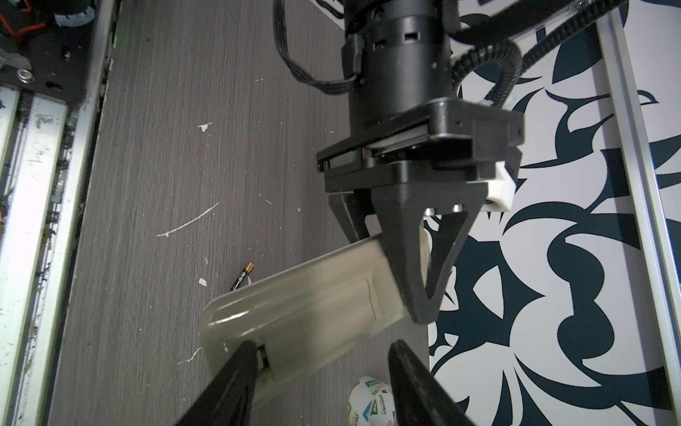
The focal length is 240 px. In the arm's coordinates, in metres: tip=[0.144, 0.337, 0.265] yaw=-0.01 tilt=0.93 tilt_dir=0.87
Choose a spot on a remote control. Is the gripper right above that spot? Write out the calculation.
Remote control: pixel (306, 313)
Where the gripper would land: (303, 344)
Gap right in the picture ≈ 0.000 m
Gap up in the picture ≈ 0.012 m
Picture right, in the arm's axes = (cos(yaw), sin(yaw)) = (cos(-0.01), sin(-0.01)) = (1.000, -0.010)
Picture up, in the arm's axes = (-sin(yaw), cos(yaw)) = (0.010, 1.000)
Move = gap right × picture right + gap up × picture up = 0.000 × (1.000, -0.010) + 0.012 × (0.010, 1.000) = (0.000, 0.012) m
Goal = tip + move = (0.144, 0.337) + (0.000, 0.012) = (0.144, 0.349) m
Distance to move = √(0.000² + 0.012²) = 0.012 m
Lined up (within 0.02 m)? 0.012 < 0.02, so yes
